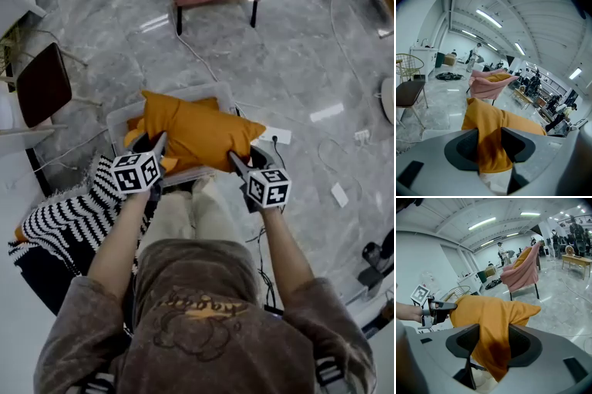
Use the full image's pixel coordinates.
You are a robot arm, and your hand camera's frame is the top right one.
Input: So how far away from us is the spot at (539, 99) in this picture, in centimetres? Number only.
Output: 343.0
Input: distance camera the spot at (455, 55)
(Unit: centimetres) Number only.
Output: 294.5
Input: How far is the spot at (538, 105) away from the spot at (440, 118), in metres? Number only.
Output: 4.849
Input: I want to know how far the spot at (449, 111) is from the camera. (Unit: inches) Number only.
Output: 29.6
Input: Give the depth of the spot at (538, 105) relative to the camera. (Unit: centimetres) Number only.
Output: 356.1
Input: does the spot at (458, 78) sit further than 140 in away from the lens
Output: Nope
